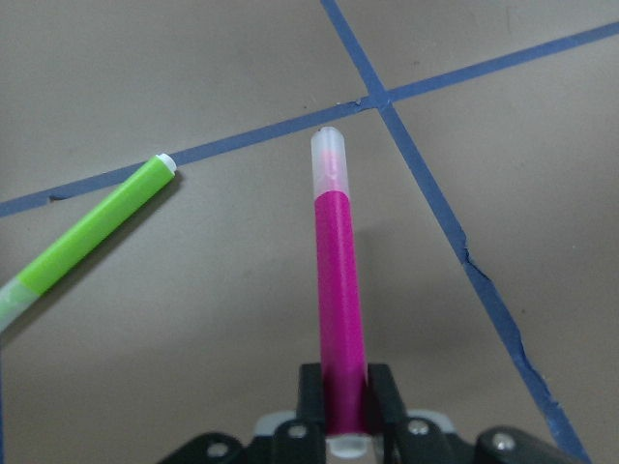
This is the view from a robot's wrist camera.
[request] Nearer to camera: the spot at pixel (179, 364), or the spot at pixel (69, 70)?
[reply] spot at pixel (179, 364)
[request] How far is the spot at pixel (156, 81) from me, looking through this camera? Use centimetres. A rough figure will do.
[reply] 30
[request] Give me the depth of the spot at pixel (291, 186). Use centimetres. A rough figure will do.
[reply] 26
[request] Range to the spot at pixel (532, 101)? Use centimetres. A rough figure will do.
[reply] 27
